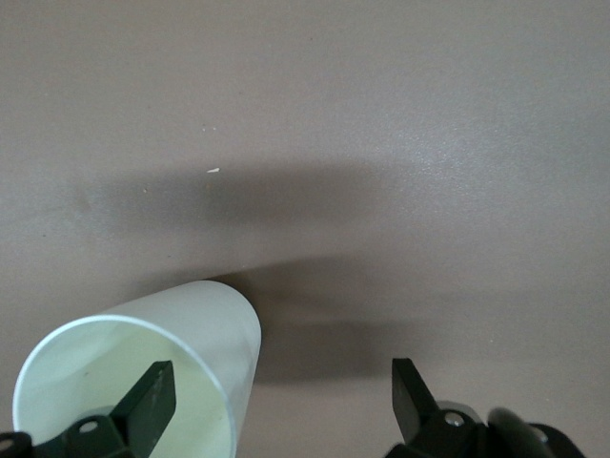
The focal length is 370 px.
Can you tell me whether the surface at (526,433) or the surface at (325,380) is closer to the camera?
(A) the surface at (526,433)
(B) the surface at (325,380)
(A)
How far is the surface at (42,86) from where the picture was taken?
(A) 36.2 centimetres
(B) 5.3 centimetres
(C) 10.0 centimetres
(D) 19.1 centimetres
(D)
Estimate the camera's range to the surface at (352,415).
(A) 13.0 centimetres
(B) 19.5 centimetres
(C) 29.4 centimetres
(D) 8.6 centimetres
(B)
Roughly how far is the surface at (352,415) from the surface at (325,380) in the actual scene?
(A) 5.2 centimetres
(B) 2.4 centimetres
(B)
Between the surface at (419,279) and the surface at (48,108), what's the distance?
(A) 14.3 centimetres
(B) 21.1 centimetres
(B)
